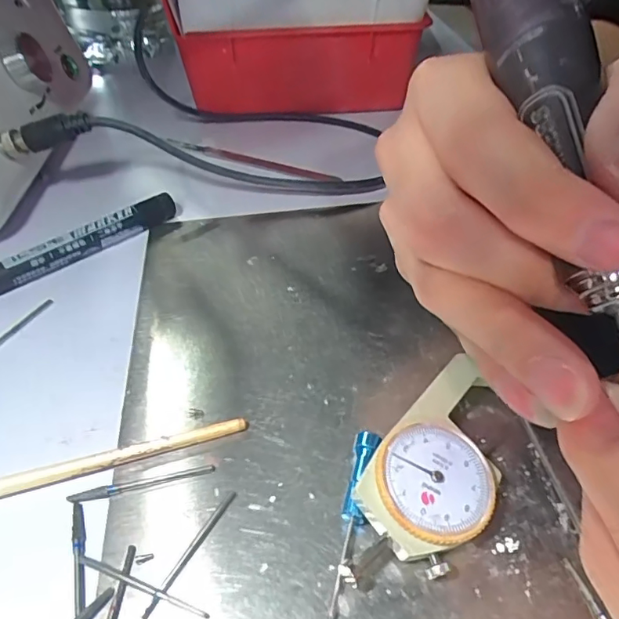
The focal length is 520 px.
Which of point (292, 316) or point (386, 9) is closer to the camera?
point (292, 316)

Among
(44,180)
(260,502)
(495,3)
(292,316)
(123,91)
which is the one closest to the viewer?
(495,3)

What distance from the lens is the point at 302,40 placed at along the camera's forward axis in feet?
1.16

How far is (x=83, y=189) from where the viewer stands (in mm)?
338

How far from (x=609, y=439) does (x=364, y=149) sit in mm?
284

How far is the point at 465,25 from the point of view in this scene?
48.6cm

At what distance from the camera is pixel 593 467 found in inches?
4.38

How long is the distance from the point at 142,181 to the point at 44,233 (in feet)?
0.26

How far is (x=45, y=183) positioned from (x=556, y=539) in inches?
13.48

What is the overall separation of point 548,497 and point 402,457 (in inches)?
2.11

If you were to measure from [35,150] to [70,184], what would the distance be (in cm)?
5.3

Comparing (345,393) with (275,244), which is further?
(275,244)

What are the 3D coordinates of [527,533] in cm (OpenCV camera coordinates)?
(7.0, 7.1, 16.6)

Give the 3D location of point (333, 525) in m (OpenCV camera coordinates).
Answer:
(0.008, 0.070, 0.169)

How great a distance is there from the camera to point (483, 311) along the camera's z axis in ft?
0.45

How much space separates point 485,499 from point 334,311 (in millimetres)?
108

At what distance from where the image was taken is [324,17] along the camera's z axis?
37.3 centimetres

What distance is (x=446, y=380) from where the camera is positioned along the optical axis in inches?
7.49

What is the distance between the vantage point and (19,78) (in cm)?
31.3

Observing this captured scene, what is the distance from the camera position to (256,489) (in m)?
0.18

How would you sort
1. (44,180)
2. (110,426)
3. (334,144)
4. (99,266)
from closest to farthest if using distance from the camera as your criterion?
(110,426)
(99,266)
(44,180)
(334,144)

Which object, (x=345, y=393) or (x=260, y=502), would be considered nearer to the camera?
(x=260, y=502)

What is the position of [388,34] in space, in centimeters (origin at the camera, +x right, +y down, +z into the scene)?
(5.3, -18.6, 35.1)
